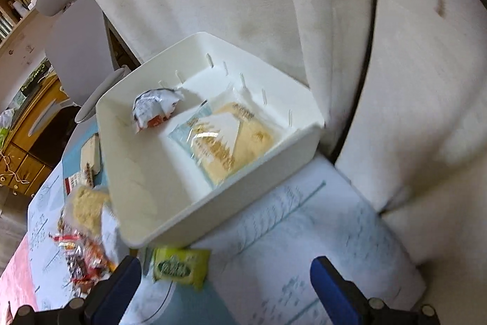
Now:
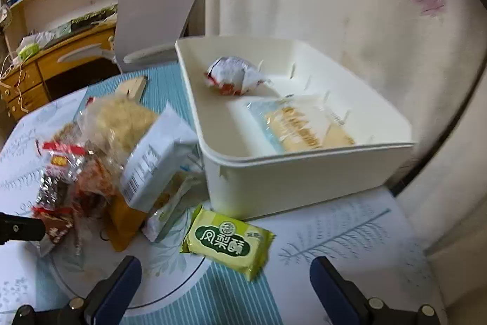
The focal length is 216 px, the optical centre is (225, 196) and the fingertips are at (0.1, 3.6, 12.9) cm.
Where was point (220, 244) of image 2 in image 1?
[172, 271]
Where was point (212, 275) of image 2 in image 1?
[176, 292]
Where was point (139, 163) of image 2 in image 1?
[107, 242]
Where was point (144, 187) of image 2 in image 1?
[118, 255]
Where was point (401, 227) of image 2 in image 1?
[341, 197]
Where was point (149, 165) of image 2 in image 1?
[112, 243]
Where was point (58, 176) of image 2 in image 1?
[74, 256]
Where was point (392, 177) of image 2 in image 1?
[323, 147]
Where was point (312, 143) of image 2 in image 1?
[223, 156]
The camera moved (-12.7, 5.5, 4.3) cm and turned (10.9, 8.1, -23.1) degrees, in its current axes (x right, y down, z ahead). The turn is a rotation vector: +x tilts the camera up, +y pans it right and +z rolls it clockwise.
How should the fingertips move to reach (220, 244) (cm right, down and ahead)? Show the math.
In image 1: (172, 271)
Lens distortion: small
With the camera's turn undone = (172, 271) rotated by (-10.9, -8.1, 23.1) degrees = (95, 287)
Shift in x = 95 - 220 = -125 px
Pixels from centre = 95 - 225 = -130 px
Depth = (focal length × move right - pixels from centre × move ahead) / shift = (216 × (-12.7) - (-130) × 4.3) / (-125) = (-2743.2 - (-559)) / (-125) = -2184.2 / (-125) = 17.5 cm
Right of the camera = (x - centre x) × depth / focal length = (220 - 225) × 17.5 / 216 = -0.4 cm
Down from the camera = (y - centre y) × depth / focal length = (244 - 196) × 17.5 / 216 = 3.9 cm
From the fingertips = (right, down, depth) - fingertips = (-0.4, 3.9, 17.5) - (0.1, 3.6, 12.9) = (-0.5, 0.3, 4.6) cm
If I closed now, would that point be between the fingertips? no
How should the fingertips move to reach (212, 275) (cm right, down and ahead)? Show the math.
In image 1: (176, 292)
Lens distortion: too large to triangulate
Depth ≈ 16.8 cm
Right of the camera ≈ -1.1 cm
Down from the camera ≈ 6.5 cm
From the fingertips = (right, down, depth) - fingertips = (-1.1, 6.5, 16.8) - (0.1, 3.6, 12.9) = (-1.2, 2.9, 3.9) cm
If I closed now, would that point be between the fingertips? no
